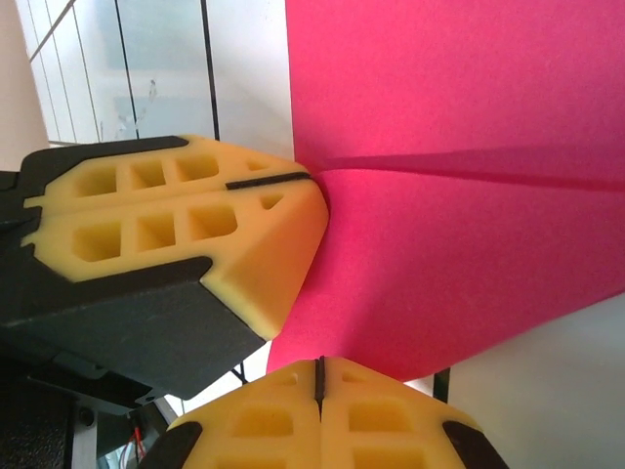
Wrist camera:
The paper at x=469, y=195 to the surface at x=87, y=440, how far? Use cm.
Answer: 11.5
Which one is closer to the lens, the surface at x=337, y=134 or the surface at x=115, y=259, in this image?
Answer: surface at x=115, y=259
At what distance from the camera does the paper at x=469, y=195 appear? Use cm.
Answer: 7.2
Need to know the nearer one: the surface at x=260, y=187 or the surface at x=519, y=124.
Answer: surface at x=519, y=124
